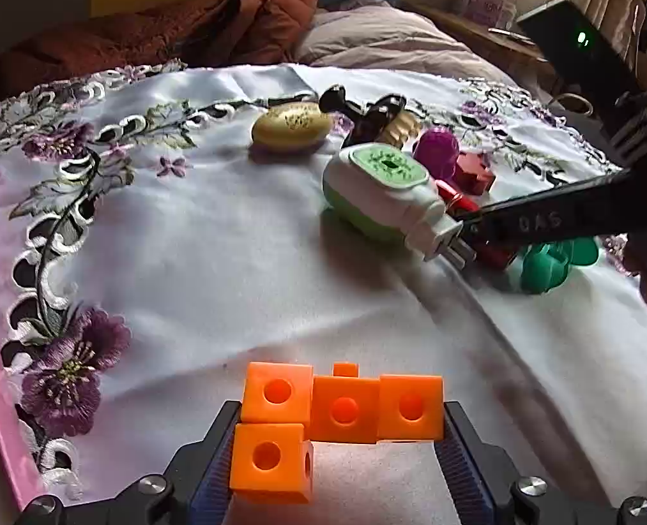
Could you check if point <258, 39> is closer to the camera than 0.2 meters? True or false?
false
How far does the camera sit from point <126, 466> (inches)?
about 4.5 inches
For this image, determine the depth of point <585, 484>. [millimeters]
about 126 millimeters
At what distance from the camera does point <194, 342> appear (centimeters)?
about 15.5 centimeters
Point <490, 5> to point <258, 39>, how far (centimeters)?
about 100.9 centimeters
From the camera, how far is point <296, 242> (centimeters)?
about 20.9 centimeters
